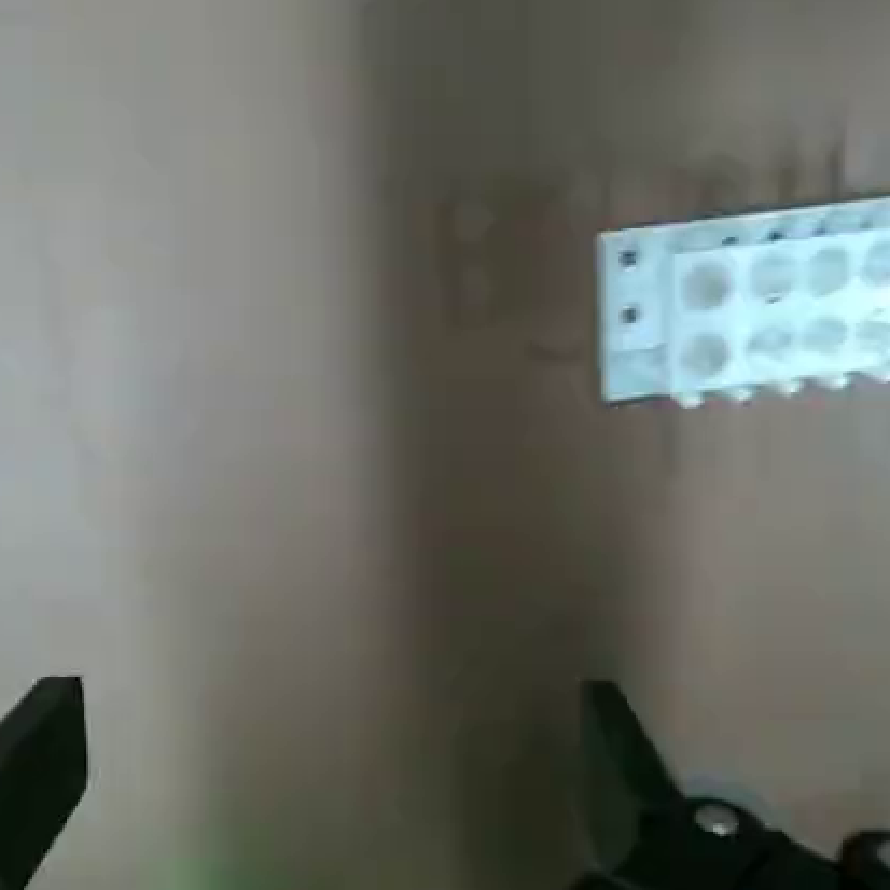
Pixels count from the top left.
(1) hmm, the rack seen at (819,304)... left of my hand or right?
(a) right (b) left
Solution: a
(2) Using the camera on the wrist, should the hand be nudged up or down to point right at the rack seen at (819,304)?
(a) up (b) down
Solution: a
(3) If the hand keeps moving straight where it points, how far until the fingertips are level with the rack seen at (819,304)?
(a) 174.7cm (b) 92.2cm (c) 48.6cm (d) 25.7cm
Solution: d
